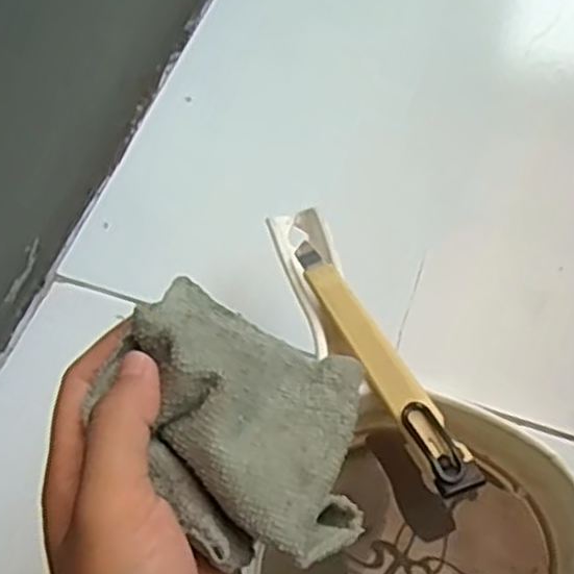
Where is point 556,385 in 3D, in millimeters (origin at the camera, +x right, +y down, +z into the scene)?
(177, 65, 519)

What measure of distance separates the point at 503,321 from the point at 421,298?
0.063 meters

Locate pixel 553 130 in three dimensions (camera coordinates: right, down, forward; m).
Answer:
(0.208, -0.122, 0.628)

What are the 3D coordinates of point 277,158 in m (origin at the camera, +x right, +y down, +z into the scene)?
(-0.007, -0.098, 0.614)

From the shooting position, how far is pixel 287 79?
2.069 ft

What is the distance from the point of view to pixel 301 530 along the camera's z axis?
0.229 m

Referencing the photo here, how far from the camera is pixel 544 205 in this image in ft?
1.995

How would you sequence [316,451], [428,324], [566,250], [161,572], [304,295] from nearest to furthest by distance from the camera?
[161,572], [316,451], [304,295], [428,324], [566,250]

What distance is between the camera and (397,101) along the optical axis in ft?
2.092

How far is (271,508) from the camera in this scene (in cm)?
22.9

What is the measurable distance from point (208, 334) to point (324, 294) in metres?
0.139

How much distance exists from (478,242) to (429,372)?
13.3 centimetres

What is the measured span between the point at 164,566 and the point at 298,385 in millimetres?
74

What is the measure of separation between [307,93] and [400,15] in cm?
10.3

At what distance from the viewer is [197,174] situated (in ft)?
1.960

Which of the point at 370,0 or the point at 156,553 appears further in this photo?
the point at 370,0

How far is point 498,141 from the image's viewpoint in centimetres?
62.7

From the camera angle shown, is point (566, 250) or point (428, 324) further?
point (566, 250)

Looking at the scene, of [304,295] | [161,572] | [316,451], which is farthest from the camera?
[304,295]

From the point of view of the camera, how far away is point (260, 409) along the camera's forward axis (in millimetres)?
249

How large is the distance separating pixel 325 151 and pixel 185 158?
0.108 m

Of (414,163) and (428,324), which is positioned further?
(414,163)

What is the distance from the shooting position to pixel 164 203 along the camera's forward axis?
0.584 meters
